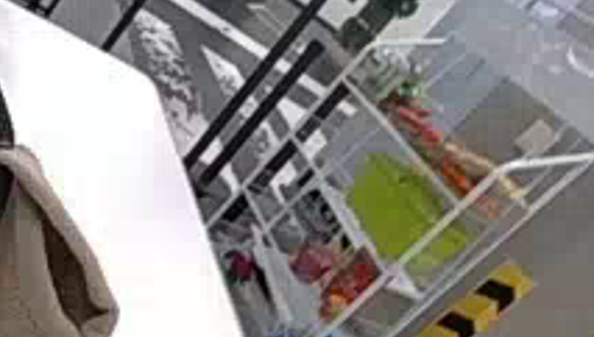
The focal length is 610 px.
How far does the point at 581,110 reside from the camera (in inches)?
71.12

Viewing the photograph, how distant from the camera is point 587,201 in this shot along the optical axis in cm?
217.2

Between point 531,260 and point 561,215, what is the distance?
18.5cm

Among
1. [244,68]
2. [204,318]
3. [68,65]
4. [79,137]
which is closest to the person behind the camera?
[204,318]

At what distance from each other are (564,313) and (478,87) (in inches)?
37.24

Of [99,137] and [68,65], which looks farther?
[68,65]

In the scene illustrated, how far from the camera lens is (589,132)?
69.59 inches

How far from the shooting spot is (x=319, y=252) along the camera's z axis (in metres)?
1.99

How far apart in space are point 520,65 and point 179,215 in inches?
58.81

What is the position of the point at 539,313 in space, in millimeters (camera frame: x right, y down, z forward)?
(901, 546, 2433)

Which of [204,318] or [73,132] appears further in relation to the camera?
[73,132]

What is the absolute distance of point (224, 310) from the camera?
2.345 ft

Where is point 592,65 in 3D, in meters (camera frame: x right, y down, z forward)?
(0.832, -0.296, 1.833)

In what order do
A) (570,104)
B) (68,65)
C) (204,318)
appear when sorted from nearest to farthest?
(204,318) → (68,65) → (570,104)

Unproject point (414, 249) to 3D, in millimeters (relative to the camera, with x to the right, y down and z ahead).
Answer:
(308, 218, 1699)

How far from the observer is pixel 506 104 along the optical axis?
2.54 metres

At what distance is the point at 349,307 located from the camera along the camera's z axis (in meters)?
1.76

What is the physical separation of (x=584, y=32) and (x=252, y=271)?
1515 millimetres

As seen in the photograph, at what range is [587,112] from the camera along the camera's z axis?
1.79m

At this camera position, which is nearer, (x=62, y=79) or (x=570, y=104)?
(x=62, y=79)

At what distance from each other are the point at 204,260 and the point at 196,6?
5.55m

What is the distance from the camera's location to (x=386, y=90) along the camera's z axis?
2063mm

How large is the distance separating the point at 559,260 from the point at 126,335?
1990 mm
